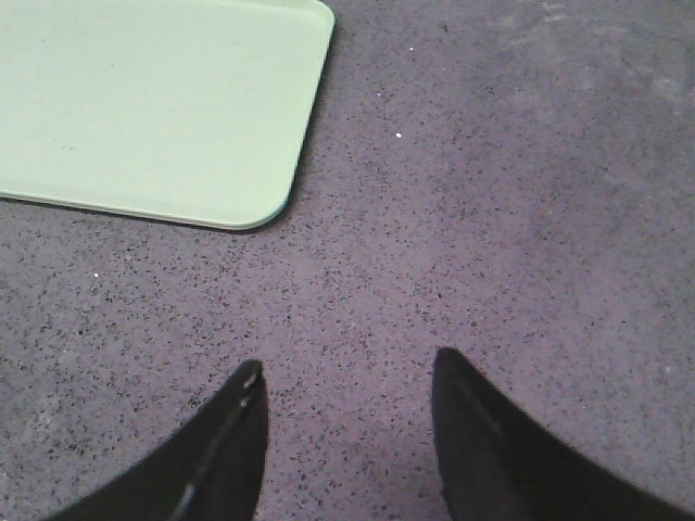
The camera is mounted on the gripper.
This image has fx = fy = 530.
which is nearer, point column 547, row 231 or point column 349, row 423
Point column 349, row 423.

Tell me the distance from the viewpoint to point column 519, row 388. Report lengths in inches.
About 12.0 inches.

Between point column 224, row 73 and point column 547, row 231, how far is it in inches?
About 11.2 inches.

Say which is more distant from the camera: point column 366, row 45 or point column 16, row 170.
Point column 366, row 45.

